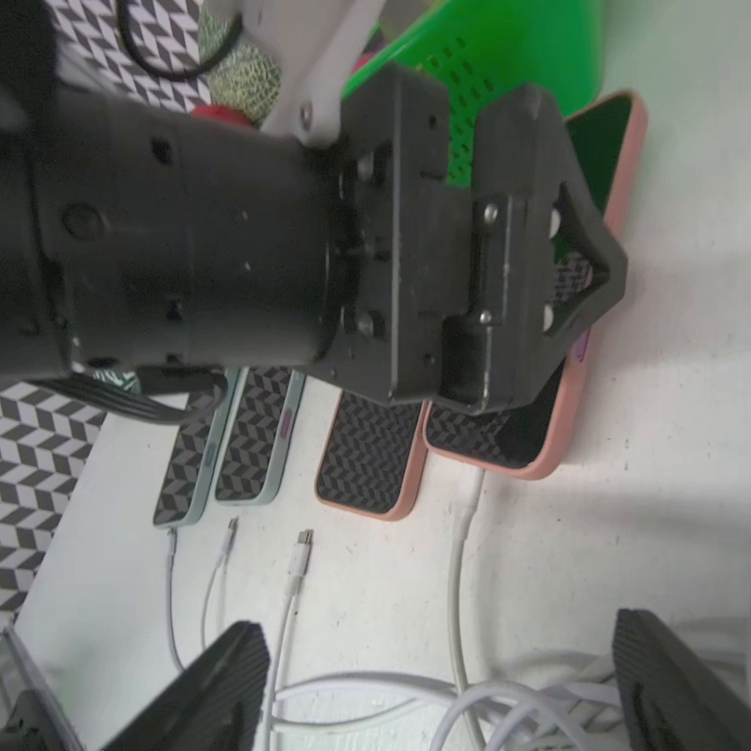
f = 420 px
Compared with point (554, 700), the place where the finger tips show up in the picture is higher.
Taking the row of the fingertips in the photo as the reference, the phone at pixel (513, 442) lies above it.
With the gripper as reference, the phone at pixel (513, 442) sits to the right.
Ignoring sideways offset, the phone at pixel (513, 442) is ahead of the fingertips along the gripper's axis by 2.8 inches.
